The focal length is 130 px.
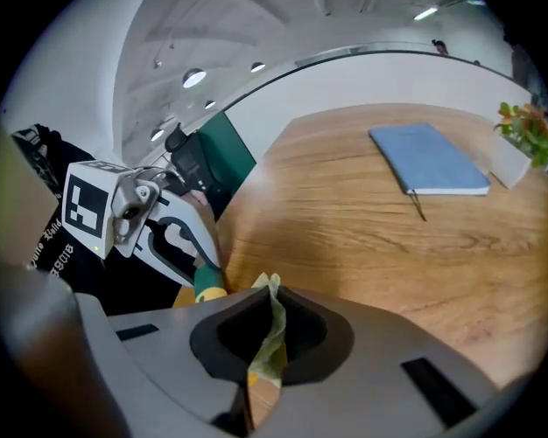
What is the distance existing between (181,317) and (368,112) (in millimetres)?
653

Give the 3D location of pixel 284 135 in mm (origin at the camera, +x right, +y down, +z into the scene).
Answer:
(38, -319, 457)

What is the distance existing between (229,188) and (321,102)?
1007 mm

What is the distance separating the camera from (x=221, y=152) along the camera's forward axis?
99.4 cm

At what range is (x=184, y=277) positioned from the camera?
0.142 m

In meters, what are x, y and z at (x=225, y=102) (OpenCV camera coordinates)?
(-1.795, -4.306, 3.807)

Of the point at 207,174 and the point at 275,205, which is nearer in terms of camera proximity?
the point at 275,205

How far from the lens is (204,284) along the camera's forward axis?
0.130 m

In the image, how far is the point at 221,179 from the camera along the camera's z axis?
4.157 ft

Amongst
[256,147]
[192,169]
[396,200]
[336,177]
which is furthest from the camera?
[192,169]

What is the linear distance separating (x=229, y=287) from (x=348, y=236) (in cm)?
15.6

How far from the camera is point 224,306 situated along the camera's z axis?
0.216 feet

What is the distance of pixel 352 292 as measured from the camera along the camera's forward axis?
0.320 ft

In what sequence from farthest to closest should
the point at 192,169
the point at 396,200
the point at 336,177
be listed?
the point at 192,169
the point at 336,177
the point at 396,200

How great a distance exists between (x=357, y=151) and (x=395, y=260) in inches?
8.54

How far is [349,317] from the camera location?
5.0 cm

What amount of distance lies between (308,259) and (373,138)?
0.946ft

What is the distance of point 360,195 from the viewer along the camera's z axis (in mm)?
155

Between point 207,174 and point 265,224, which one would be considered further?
point 207,174

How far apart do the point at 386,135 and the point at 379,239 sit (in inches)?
9.85

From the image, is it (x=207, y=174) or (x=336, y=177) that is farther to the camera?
(x=207, y=174)

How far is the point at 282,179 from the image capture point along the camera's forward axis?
258mm

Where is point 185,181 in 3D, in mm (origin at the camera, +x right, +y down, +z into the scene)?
(-839, -358, 1092)
